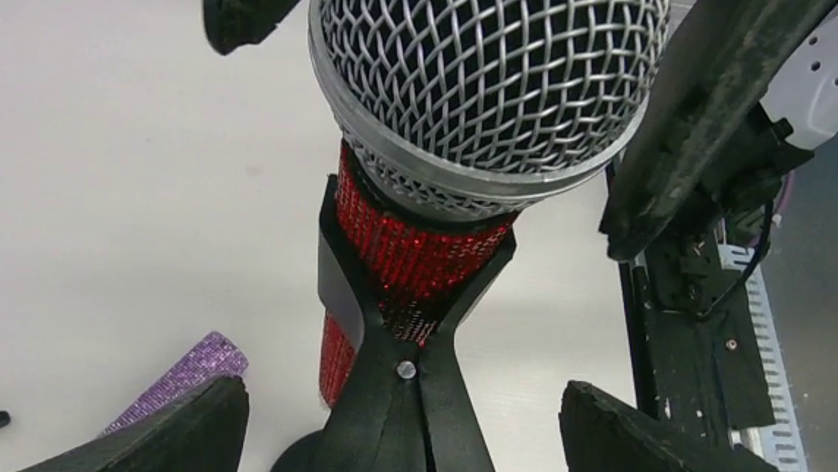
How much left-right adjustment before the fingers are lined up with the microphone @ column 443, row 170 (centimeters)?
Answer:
right 0.7 cm
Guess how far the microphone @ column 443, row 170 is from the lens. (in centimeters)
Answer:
7.9 cm
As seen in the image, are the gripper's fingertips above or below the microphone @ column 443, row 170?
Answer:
below
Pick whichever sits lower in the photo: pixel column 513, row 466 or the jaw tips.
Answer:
pixel column 513, row 466
